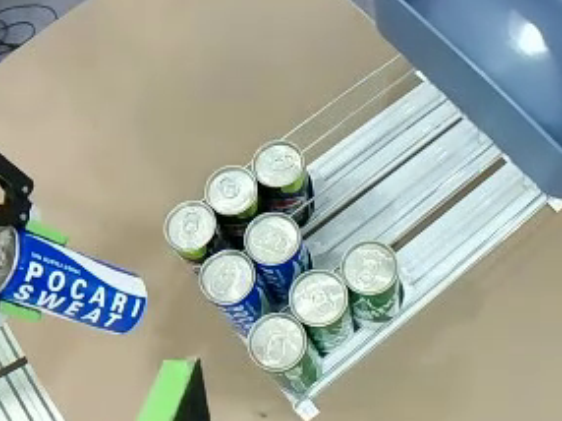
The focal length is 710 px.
- If the camera were centred on the blue Pocari Sweat can seen at (22, 268) and should pan to centre the green can seen at (280, 351), which pan direction would be an error, left or right?
- left
- Which horizontal direction in the camera image points from the green can seen at (280, 351) toward the blue Pocari Sweat can seen at (22, 268): left or right?
- left
- If the items were numbered upward starting from the bottom of the picture, which of the green can seen at (280, 351) or the blue Pocari Sweat can seen at (22, 268) gets the smaller number?
- the green can
